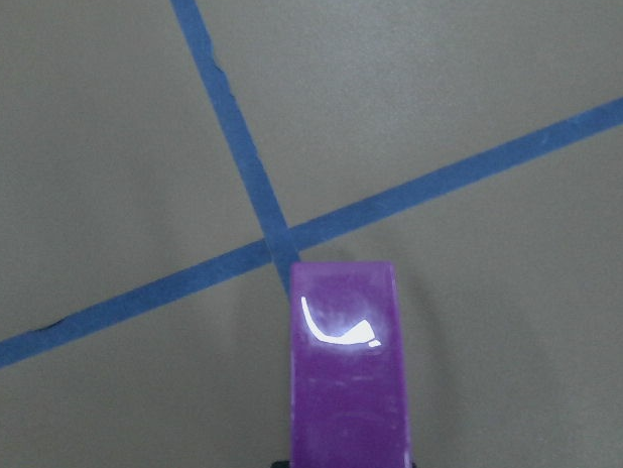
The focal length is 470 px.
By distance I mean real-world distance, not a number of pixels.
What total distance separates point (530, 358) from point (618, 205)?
67 mm

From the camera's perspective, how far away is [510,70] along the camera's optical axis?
7.41 inches

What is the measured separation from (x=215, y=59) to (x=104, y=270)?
9.9 centimetres

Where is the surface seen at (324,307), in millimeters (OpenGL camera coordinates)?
(4, -23, -148)

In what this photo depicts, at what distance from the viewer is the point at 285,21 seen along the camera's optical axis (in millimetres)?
200

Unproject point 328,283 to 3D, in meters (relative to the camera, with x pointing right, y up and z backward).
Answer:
(0.005, -0.016, -0.150)

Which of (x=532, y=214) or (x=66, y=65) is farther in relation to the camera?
(x=66, y=65)

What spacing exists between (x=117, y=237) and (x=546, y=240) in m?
0.166

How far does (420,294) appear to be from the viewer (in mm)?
175

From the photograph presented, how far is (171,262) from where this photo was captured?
18.5 centimetres

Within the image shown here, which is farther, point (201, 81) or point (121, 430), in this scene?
point (201, 81)

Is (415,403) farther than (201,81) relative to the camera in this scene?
No

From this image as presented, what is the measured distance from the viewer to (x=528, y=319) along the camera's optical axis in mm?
171

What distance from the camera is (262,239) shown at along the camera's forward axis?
0.602ft

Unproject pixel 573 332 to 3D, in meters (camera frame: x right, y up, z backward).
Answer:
(0.094, -0.035, -0.169)

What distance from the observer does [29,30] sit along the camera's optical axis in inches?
8.20

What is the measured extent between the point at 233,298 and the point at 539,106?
0.464ft

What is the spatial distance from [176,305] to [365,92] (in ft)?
0.372

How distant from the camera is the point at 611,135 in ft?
0.592

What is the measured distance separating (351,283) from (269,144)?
0.072 m

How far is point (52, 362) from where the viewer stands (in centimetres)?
18.2
